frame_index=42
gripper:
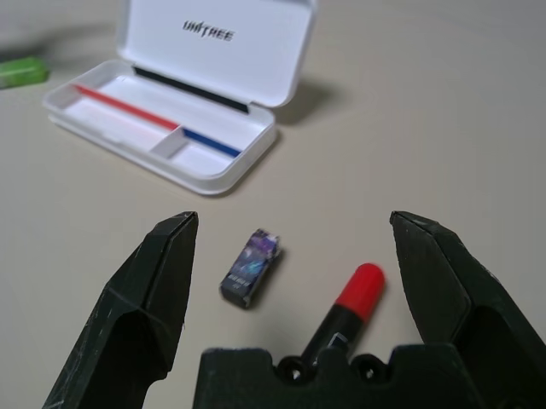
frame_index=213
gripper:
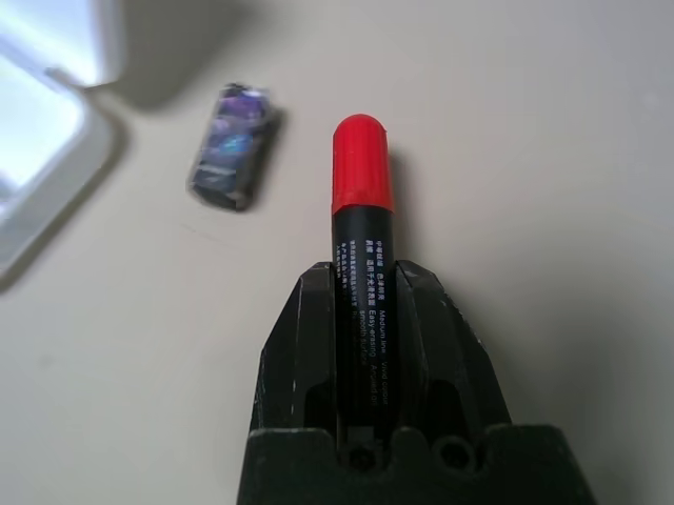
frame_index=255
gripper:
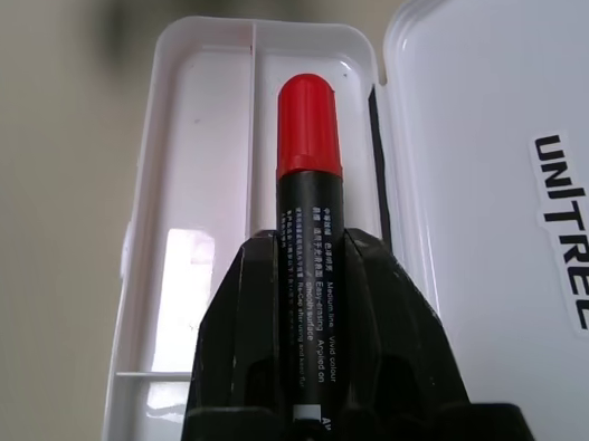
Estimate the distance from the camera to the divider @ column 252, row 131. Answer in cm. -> In this image, the depth of the divider @ column 252, row 131 is roughly 16.7 cm.
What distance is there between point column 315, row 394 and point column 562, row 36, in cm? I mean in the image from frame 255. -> The segment joining point column 315, row 394 and point column 562, row 36 has a length of 11.8 cm.
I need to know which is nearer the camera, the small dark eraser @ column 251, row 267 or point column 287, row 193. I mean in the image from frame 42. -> When the small dark eraser @ column 251, row 267 and point column 287, row 193 are compared by distance to the camera, the closer is the small dark eraser @ column 251, row 267.
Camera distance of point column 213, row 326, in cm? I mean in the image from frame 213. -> The depth of point column 213, row 326 is 13.3 cm.
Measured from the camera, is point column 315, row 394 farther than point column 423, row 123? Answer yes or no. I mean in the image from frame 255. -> No.
